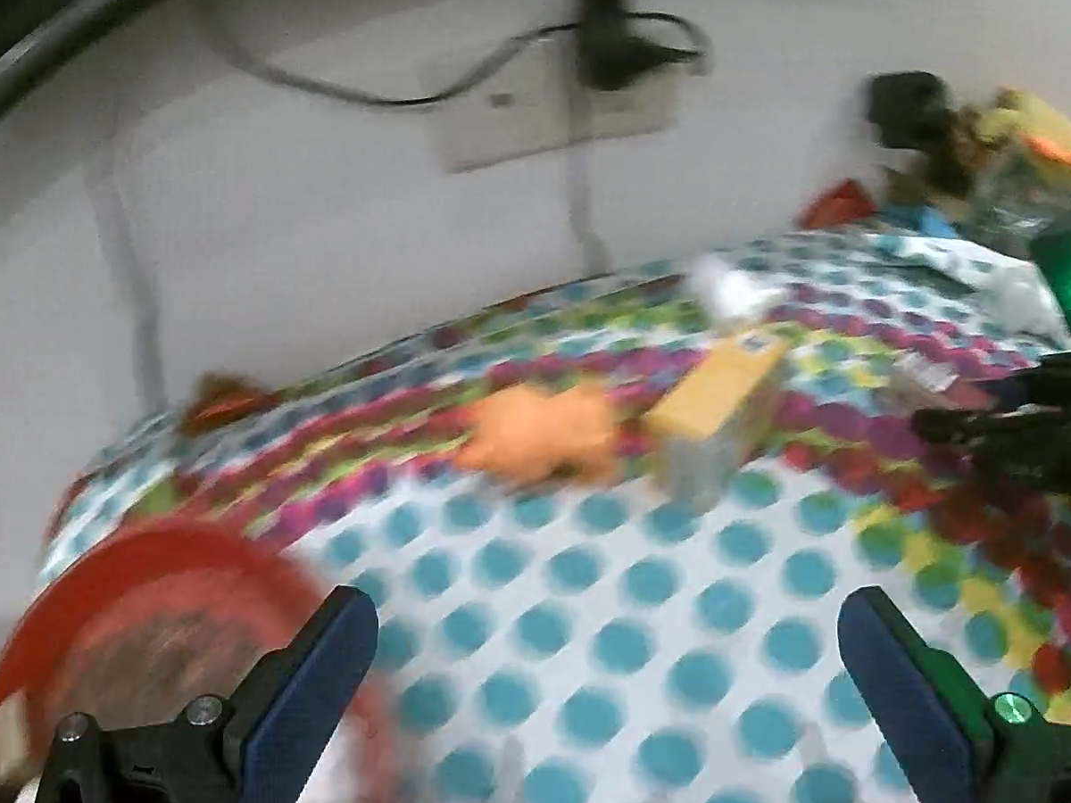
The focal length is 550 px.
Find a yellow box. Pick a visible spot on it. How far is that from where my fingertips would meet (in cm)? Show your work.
Where the fingertips would meet: pixel (606, 574), depth ≈ 13.1 cm
Yellow box: pixel (718, 408), depth ≈ 23.3 cm
Ahead = object depth − fingertip depth = 23.3 − 13.1 = 10.2 cm
Right of the fingertips ≈ 4.8 cm
Down from the fingertips ≈ -4.5 cm
Total distance = √(ahead² + right² + down²) = √(10.2² + 4.8² + (-4.5)²) = 12.1 cm
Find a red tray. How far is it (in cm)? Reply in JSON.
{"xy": [155, 604], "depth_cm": 23.1}
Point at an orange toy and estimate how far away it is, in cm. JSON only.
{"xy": [543, 434], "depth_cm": 25.5}
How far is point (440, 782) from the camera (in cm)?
17.1
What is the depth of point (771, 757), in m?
0.167
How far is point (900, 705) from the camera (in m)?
0.076
